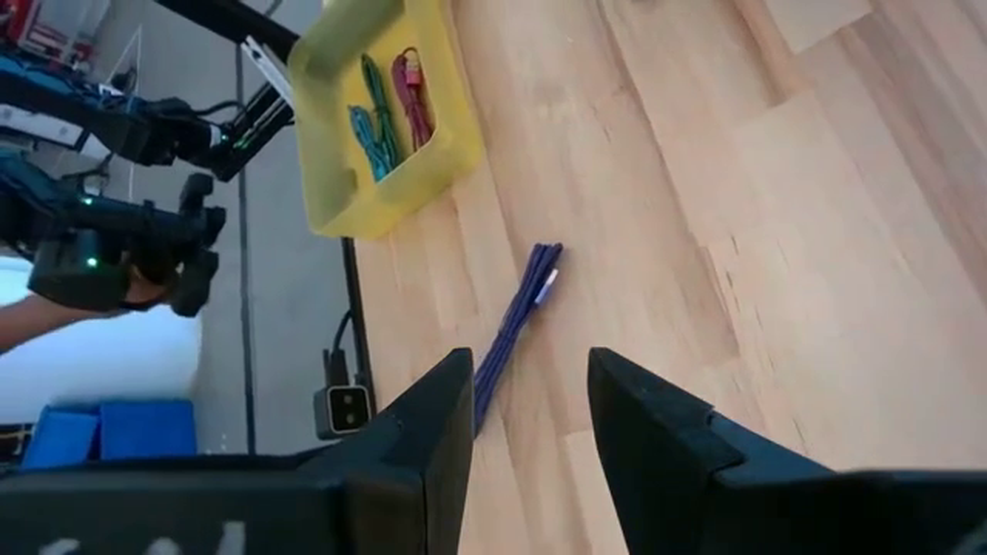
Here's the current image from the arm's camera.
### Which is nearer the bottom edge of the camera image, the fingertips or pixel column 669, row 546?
pixel column 669, row 546

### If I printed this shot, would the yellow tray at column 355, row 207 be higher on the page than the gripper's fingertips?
yes

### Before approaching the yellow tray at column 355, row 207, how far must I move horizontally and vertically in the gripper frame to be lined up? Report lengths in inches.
5.3in to the left, 1.7in down

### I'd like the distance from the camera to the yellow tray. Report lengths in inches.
18.3in

